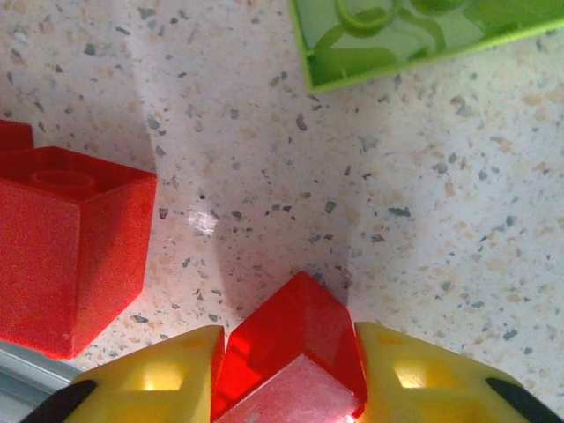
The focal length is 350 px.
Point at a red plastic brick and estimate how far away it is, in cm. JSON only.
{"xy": [77, 211], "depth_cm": 6.6}
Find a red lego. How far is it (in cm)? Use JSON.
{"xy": [16, 137], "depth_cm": 9.1}
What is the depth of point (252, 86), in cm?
8.5
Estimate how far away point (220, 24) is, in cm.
8.1
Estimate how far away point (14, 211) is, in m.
0.067
